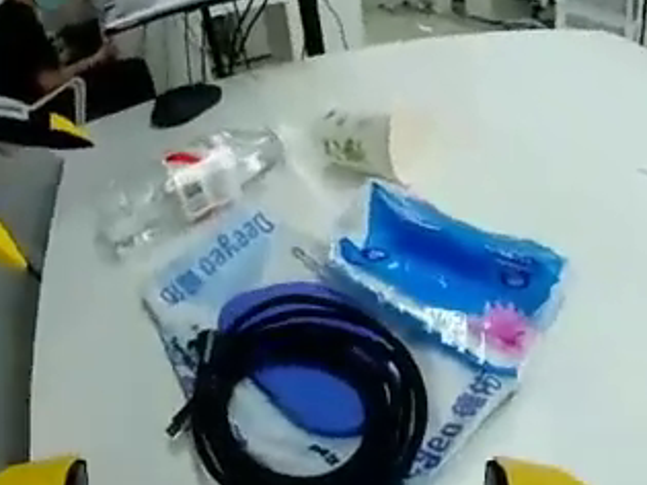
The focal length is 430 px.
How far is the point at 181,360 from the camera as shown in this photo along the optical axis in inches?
9.01

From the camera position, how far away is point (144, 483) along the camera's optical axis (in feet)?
0.59

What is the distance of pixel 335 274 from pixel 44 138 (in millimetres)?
279

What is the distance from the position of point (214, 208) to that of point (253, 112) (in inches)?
7.54

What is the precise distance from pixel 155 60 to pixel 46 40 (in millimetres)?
488

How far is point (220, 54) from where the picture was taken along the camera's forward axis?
1669mm

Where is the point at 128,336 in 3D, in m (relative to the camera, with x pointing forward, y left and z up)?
(0.254, 0.125, -0.059)

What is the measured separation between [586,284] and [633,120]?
0.35m

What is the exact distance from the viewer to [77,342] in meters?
0.25

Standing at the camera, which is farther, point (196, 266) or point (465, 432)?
point (196, 266)

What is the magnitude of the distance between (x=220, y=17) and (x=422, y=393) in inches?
72.41

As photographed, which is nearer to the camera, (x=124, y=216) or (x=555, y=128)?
(x=124, y=216)

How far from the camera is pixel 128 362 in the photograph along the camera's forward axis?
238 mm

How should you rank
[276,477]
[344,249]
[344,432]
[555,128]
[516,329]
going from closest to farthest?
[276,477]
[344,432]
[516,329]
[344,249]
[555,128]

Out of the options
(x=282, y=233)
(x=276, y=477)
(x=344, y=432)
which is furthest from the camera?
(x=282, y=233)

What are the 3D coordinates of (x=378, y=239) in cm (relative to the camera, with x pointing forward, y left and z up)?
(26.3, -3.4, 0.2)

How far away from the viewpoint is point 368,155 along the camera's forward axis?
32.8 centimetres

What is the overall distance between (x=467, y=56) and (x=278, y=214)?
46.3 centimetres

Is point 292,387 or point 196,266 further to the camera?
point 196,266

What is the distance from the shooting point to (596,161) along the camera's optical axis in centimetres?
37.0

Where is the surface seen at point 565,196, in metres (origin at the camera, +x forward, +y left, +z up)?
(0.330, -0.208, 0.042)

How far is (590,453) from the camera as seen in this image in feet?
0.57

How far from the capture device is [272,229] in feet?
0.96
